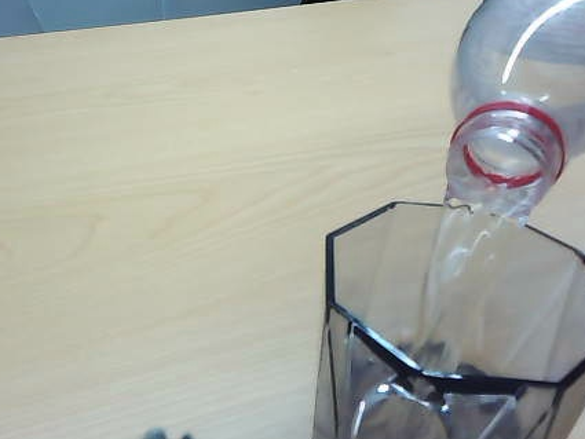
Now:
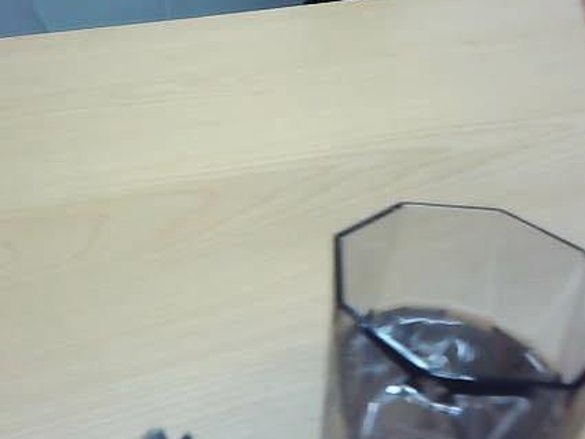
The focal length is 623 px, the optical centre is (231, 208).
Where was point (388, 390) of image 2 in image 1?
[378, 389]
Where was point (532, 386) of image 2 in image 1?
[521, 384]
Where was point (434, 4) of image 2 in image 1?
[431, 4]
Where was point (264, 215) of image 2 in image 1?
[260, 215]
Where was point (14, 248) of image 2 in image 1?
[10, 248]
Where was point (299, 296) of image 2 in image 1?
[294, 296]
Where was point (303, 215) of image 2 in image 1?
[298, 215]
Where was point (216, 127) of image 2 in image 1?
[212, 127]
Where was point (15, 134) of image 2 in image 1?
[12, 134]
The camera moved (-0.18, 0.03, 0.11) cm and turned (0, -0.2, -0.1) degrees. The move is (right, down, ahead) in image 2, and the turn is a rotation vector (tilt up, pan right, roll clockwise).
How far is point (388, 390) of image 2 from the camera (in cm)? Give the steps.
Match in image 1: (378, 389)
Lens distortion: small
Without the rotation = (378, 389) rotated by (0, 0.2, 0.1) degrees = (380, 389)
Disparity in x = 380 - 388 = -8 px, too small to triangulate
Estimated depth ≈ 15.2 cm
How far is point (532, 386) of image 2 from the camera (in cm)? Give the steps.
Match in image 1: (521, 384)
Lens distortion: small
Without the rotation = (521, 384) rotated by (0, 0.2, 0.1) degrees = (523, 385)
Disparity in x = 523 - 532 = -9 px, too small to triangulate
Estimated depth ≈ 14.6 cm
